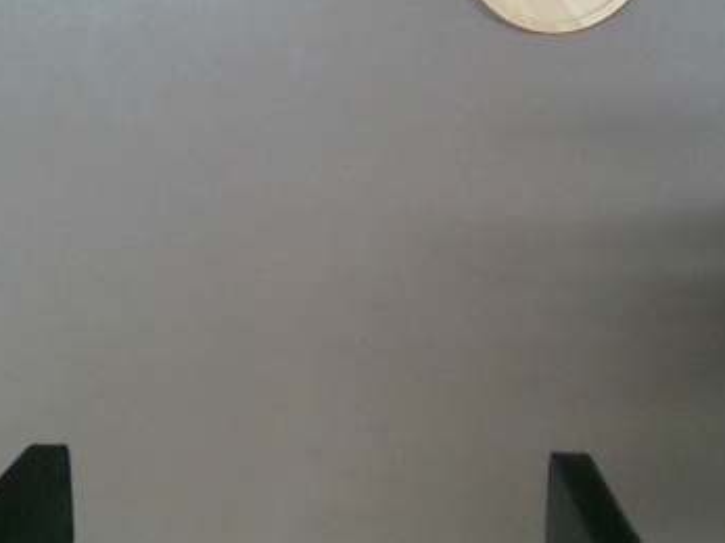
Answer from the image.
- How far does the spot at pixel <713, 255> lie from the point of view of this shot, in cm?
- 62.8 centimetres
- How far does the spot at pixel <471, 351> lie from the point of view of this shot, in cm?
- 65.7 centimetres
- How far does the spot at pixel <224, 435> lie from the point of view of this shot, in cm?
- 68.5 centimetres
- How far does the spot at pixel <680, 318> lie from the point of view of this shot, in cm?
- 64.3 centimetres
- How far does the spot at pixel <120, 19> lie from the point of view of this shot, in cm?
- 58.4 centimetres
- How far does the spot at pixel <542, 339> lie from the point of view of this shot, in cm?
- 65.2 centimetres
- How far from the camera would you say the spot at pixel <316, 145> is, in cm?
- 60.9 centimetres
